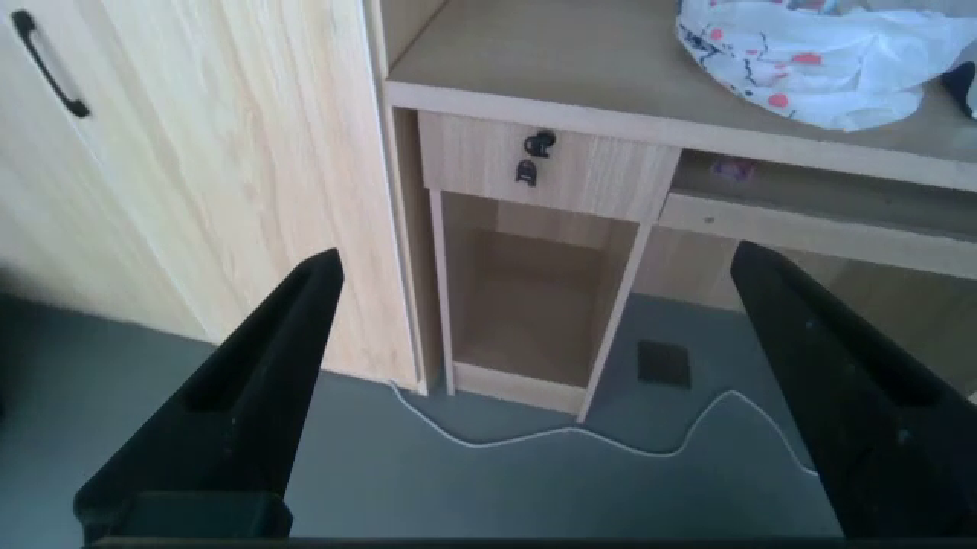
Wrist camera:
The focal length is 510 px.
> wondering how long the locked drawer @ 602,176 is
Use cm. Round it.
close to 28 cm
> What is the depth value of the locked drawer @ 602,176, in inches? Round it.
Looks like 23 in.
